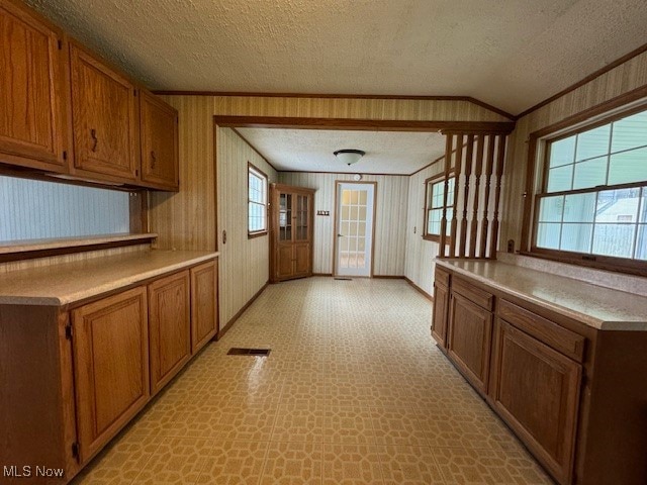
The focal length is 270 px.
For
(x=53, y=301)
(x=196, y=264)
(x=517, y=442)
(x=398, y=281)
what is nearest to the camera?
(x=53, y=301)

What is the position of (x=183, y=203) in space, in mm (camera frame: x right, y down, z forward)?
(-1384, -385, 2686)

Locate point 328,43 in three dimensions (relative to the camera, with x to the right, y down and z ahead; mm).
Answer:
(31, -1347, 1842)

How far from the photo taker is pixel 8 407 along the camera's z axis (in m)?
1.21

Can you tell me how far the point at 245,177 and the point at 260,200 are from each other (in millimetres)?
1019

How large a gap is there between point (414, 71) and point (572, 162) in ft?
4.62

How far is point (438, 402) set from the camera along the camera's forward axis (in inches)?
77.4

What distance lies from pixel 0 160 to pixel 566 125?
3.43m

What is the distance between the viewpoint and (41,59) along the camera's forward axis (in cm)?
135

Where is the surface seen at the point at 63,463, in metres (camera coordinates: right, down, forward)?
(-1.16, 0.98, 1.21)

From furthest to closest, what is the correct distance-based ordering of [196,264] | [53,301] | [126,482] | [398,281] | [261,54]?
1. [398,281]
2. [196,264]
3. [261,54]
4. [126,482]
5. [53,301]

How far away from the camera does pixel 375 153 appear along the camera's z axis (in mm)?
4176

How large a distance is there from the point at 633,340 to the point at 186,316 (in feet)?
8.63

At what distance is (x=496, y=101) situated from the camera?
246 cm

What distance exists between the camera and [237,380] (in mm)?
2160

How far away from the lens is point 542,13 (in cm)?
153

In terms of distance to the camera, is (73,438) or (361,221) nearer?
(73,438)

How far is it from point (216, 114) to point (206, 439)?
261 cm

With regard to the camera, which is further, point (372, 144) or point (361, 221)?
point (361, 221)

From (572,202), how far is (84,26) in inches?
141

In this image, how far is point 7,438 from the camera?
1227 millimetres

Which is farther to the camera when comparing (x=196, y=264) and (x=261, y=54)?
(x=196, y=264)

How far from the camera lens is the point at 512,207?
2.62 metres
